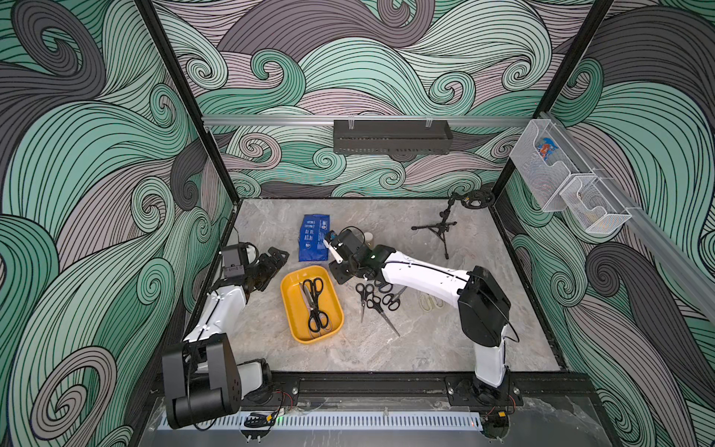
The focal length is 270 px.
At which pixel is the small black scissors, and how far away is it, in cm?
(393, 301), 92.3 cm
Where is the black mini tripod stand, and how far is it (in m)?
(483, 200), 0.835 m
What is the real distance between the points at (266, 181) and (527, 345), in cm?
113.0
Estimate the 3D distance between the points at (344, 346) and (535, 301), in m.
0.706
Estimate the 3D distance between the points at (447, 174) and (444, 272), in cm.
75.6
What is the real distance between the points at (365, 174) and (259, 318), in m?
0.704
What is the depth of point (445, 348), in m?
0.823
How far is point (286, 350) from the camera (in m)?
0.823
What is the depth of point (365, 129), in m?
0.980
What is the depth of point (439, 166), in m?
1.157
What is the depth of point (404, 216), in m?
1.169
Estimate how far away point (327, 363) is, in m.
0.803
